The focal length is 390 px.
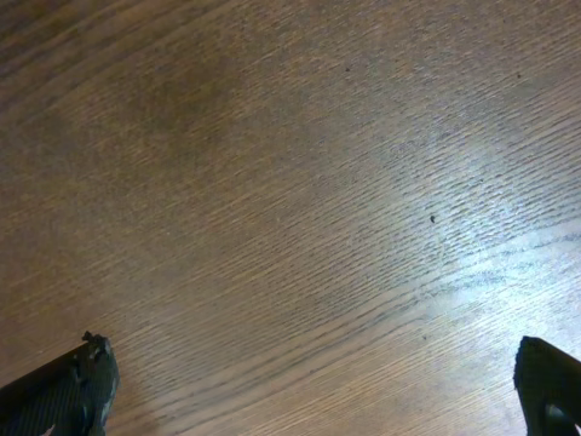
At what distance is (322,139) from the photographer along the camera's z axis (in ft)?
0.530

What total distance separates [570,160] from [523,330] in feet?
0.317

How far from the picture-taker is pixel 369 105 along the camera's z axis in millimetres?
159

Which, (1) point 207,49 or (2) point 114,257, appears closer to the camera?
(1) point 207,49

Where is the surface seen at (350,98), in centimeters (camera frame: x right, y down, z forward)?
(2.4, -4.8, 15.7)

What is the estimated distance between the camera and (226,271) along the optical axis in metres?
0.179

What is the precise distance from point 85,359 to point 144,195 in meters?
0.089

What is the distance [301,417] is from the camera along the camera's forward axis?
21.8 centimetres

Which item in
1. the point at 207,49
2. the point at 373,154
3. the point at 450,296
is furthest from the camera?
the point at 450,296

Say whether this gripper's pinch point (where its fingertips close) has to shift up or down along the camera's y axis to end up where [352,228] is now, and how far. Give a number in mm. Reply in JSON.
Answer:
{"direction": "up", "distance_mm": 30}

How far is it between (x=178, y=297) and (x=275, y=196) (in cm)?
6.5

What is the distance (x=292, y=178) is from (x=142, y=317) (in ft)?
0.310

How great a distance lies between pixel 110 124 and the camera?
150mm

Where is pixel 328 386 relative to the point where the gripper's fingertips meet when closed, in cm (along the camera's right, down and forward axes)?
(1.7, 5.7, 11.7)

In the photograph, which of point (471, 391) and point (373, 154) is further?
point (471, 391)

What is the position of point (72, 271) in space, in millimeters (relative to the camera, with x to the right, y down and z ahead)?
(-93, 23, 171)

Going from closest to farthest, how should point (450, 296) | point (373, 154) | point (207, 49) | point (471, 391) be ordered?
point (207, 49) → point (373, 154) → point (450, 296) → point (471, 391)

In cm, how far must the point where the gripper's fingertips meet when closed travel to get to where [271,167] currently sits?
8.9

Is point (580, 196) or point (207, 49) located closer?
point (207, 49)

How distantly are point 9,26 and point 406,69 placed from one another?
14.3cm

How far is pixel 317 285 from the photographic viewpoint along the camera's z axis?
18.7cm

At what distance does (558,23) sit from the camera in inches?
6.08

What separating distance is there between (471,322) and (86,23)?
220mm

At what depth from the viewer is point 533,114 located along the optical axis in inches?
6.59

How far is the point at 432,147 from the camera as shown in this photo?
0.551 feet

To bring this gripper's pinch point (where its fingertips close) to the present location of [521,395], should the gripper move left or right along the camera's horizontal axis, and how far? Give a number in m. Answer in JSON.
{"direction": "right", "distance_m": 0.051}

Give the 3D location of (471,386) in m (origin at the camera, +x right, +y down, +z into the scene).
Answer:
(0.106, 0.099, 0.225)
